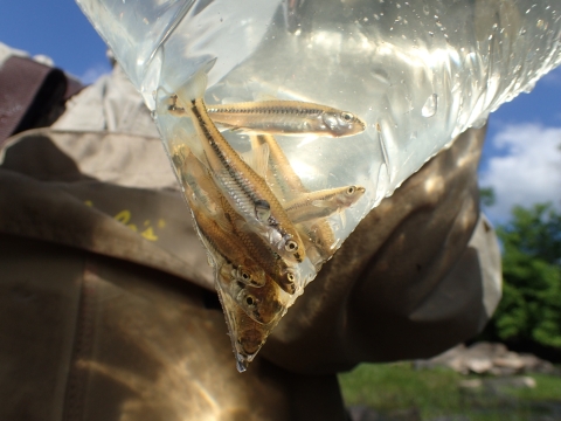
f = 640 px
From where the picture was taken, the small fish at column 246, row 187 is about 21.8 cm away.
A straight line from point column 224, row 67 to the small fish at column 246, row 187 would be 5.8 cm long.
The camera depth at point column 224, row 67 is 24.9 cm.
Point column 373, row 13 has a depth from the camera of 28.5 cm.
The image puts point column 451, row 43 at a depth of 29.2 cm.
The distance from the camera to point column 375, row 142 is 26.6 cm.
